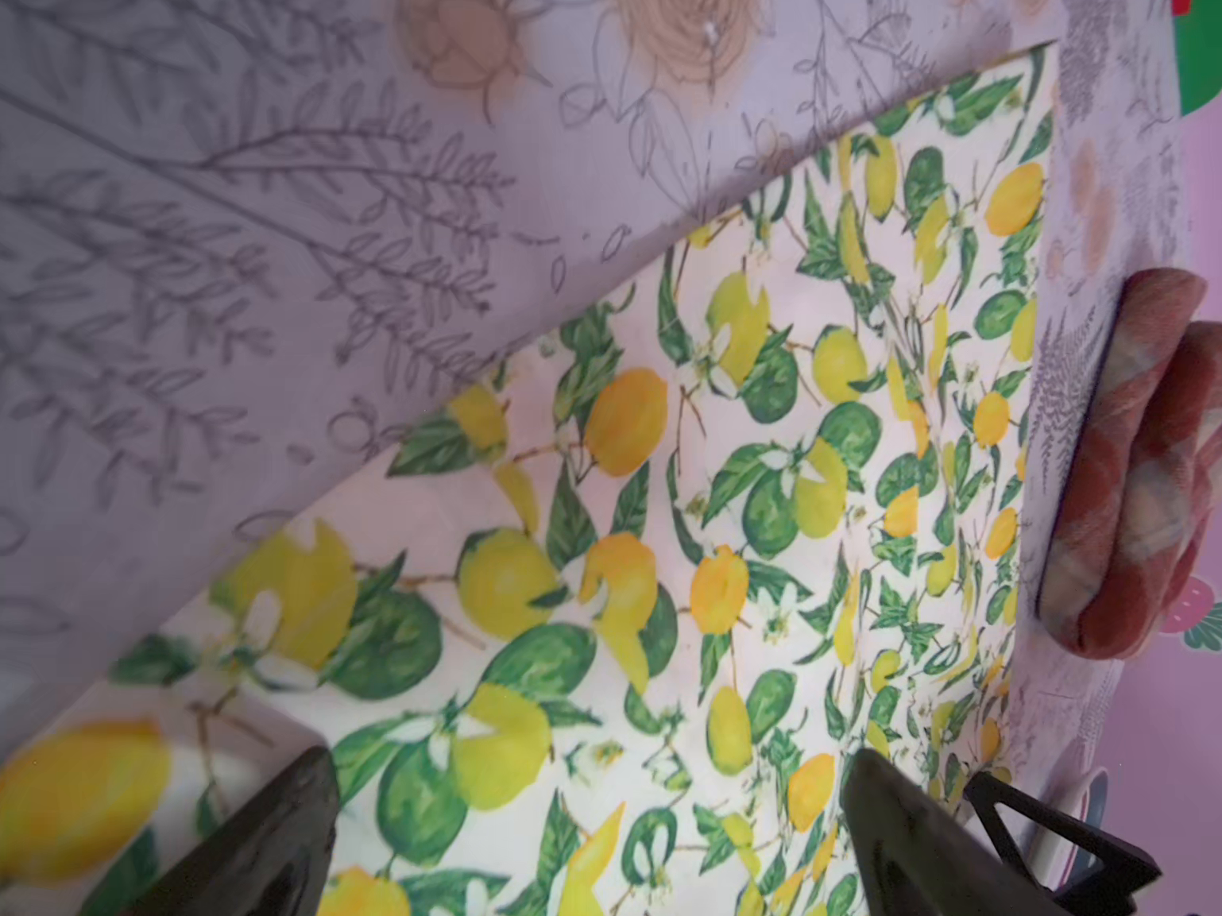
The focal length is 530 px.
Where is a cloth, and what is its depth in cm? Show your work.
Position in the image: (1164, 450)
Edge pixels: (1104, 658), (1204, 321)
Apparent size = √((1204 - 1104)² + (658 - 321)²) = 352 px
Physical size ≈ 19.2 cm
Depth = focal length · physical size / apparent size = 530 · 19.2 / 352 = 28.9 cm
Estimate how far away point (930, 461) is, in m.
0.191
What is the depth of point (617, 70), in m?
0.107
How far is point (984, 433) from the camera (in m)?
0.218
